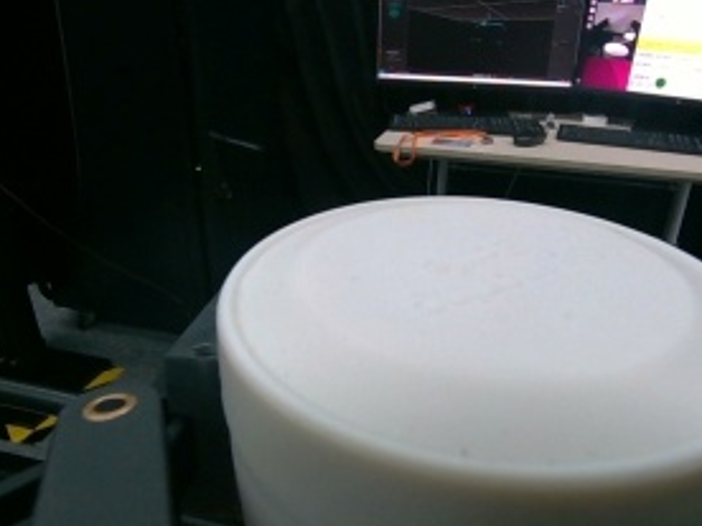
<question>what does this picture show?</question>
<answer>a large white round object up close in a dark room, with a computer desk in the background.</answer>
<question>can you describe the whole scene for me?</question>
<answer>a big round white object with a flat top fills the front of the view, with a dark gripper part at the lower left. behind it is a light-topped desk with keyboards, an orange cord and lit screens. the rest of the background is mostly dark, with black curtains or panels and some yellow and black markings near the floor.</answer>
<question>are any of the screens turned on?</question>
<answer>yes, they're lit up</answer>
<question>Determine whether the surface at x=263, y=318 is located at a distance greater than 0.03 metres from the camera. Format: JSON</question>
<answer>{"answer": true}</answer>
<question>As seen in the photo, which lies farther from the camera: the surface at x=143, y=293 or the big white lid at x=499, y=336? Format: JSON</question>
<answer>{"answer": "surface at x=143, y=293"}</answer>
